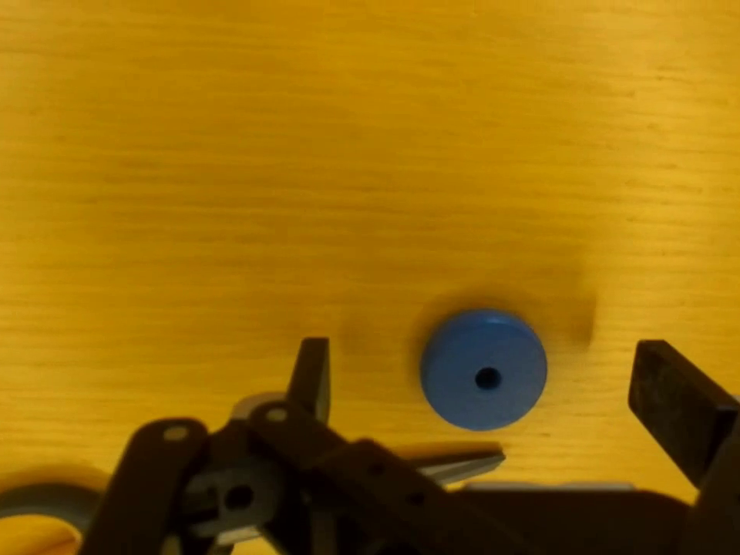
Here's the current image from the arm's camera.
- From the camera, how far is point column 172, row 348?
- approx. 0.170 meters
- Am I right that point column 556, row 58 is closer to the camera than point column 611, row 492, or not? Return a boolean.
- false
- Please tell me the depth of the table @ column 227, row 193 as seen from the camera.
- approx. 0.156 meters
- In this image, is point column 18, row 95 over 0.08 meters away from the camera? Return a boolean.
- true
